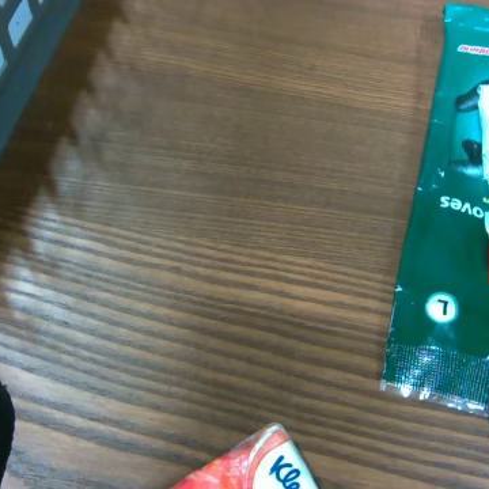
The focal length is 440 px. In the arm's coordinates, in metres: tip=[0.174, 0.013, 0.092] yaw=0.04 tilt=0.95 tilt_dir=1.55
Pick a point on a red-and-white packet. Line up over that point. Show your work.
Red-and-white packet: pixel (262, 466)
Where the gripper would land: (237, 440)
Gap right in the image ~ 0.011 m
Gap up in the image ~ -0.011 m
Image right, in the arm's axes = (cos(yaw), sin(yaw)) = (cos(0.04), sin(0.04)) = (0.999, 0.040)
Image up, in the arm's axes = (-sin(yaw), cos(yaw)) = (-0.040, 0.999)
Move = gap right * image right + gap up * image up = 0.011 * (0.999, 0.040) + (-0.011) * (-0.040, 0.999) = (0.011, -0.011) m
Goal = tip + move = (0.174, 0.013) + (0.011, -0.011) = (0.185, 0.002) m
Distance to move = sqrt(0.011**2 + (-0.011)**2) = 0.016 m
Lined up before moving (within 0.02 m)? 0.016 < 0.02, so yes
